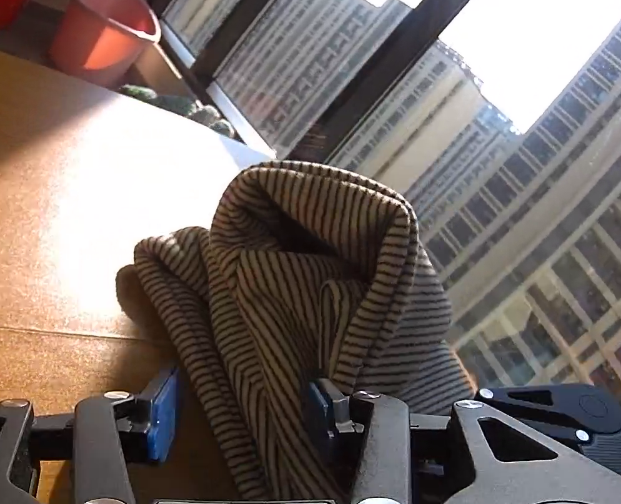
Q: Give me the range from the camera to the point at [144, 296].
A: About 8.9 in.
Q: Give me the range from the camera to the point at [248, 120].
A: About 63.1 in.
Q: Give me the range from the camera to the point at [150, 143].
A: About 13.9 in.
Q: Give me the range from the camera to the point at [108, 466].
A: About 2.6 in.
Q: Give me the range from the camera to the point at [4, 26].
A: About 55.1 in.
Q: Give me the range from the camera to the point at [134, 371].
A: About 7.4 in.
